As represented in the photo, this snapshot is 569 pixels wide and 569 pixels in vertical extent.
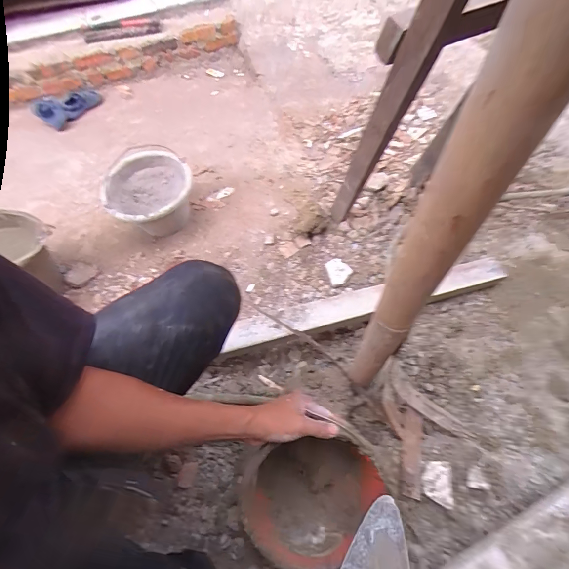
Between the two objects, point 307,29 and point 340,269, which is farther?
point 307,29

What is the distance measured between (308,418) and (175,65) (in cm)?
159.6

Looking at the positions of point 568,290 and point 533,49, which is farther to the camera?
point 568,290

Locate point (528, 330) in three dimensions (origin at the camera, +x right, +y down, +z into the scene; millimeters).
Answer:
(553, 103, 772)

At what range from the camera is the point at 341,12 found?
1.513m

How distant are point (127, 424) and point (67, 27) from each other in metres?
1.770

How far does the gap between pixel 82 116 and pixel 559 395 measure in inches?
68.73

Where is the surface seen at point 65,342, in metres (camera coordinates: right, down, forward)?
(-0.221, 0.058, 0.346)

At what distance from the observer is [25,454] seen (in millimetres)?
245

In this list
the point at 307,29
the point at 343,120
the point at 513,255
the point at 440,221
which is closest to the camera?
the point at 440,221

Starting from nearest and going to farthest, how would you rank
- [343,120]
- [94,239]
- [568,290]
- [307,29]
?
[568,290], [94,239], [343,120], [307,29]

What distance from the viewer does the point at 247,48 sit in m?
1.533

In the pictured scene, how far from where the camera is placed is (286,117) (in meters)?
1.401

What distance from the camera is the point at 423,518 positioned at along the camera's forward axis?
60.7 cm

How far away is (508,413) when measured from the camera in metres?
0.679

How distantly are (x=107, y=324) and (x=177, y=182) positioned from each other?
72.2cm

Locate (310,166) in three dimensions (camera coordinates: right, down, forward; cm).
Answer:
(9.7, -43.5, 125.5)

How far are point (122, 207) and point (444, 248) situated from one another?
969 millimetres

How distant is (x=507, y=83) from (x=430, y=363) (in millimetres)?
683

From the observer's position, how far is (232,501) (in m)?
0.648

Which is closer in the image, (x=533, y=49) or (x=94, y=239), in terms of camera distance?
(x=533, y=49)

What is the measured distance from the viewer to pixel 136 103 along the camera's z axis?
1.442m

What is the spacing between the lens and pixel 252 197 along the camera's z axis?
3.801ft
